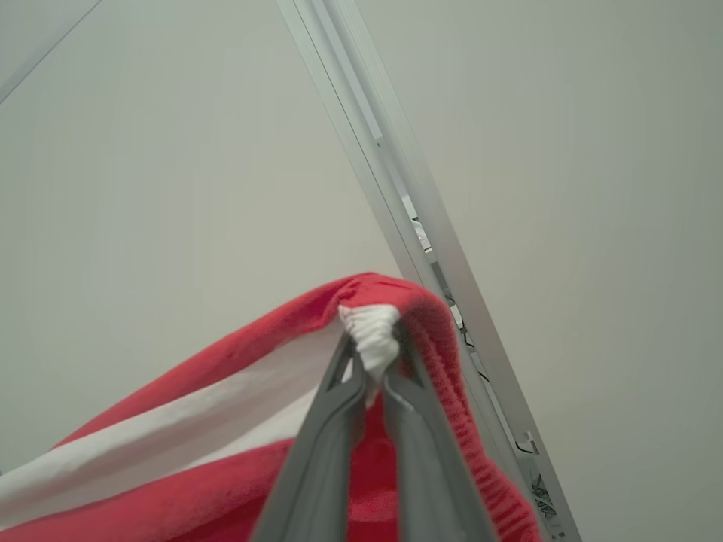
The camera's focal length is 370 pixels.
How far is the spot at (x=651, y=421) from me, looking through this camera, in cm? 38.2 cm.
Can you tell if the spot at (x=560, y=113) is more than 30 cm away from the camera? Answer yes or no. Yes.
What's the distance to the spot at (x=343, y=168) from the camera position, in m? 0.440 m.
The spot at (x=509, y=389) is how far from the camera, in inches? 17.2 in.
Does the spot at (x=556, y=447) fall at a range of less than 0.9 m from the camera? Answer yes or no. Yes.
